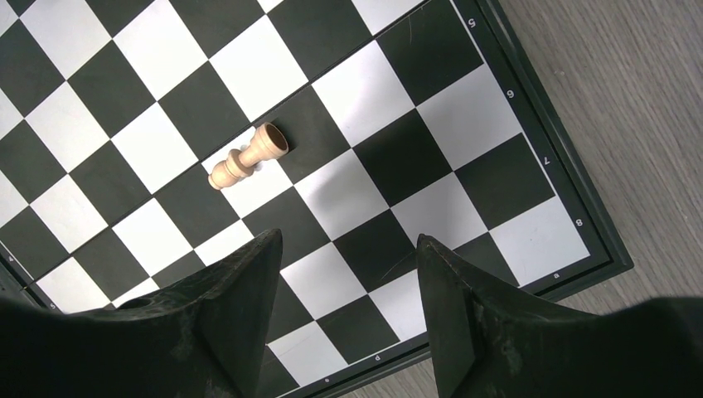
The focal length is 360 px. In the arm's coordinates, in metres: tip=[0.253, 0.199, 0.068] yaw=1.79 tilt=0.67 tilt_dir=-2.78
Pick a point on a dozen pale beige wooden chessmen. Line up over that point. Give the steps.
Dozen pale beige wooden chessmen: pixel (267, 148)
Spot straight below the gripper: (355, 217)
Error right in the picture ≈ -0.039 m
Error up in the picture ≈ 0.035 m
Picture right, in the arm's axes = (cos(yaw), sin(yaw)) = (cos(1.79), sin(1.79)) = (-0.217, 0.976)
Picture up, in the arm's axes = (-sin(yaw), cos(yaw)) = (-0.976, -0.217)
Move = error right · picture right + error up · picture up = -0.039 · (-0.217, 0.976) + 0.035 · (-0.976, -0.217) = (-0.026, -0.046) m
Target = tip + move = (0.253, 0.199) + (-0.026, -0.046) = (0.227, 0.153) m
Length of the move = √((-0.026)² + (-0.046)²) = 0.053 m
Lined up already (within 0.02 m)? 0.053 ≥ 0.02, so no
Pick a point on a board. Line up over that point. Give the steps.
Board: pixel (391, 83)
Spot straight below the gripper: (355, 217)
Error right in the picture ≈ 0.017 m
Error up in the picture ≈ 0.065 m
Picture right, in the arm's axes = (cos(yaw), sin(yaw)) = (cos(1.79), sin(1.79)) = (-0.217, 0.976)
Picture up, in the arm's axes = (-sin(yaw), cos(yaw)) = (-0.976, -0.217)
Move = error right · picture right + error up · picture up = 0.017 · (-0.217, 0.976) + 0.065 · (-0.976, -0.217) = (-0.067, 0.002) m
Target = tip + move = (0.253, 0.199) + (-0.067, 0.002) = (0.186, 0.201) m
Length of the move = √((-0.067)² + 0.002²) = 0.067 m
Lined up already (within 0.02 m)? 0.067 ≥ 0.02, so no
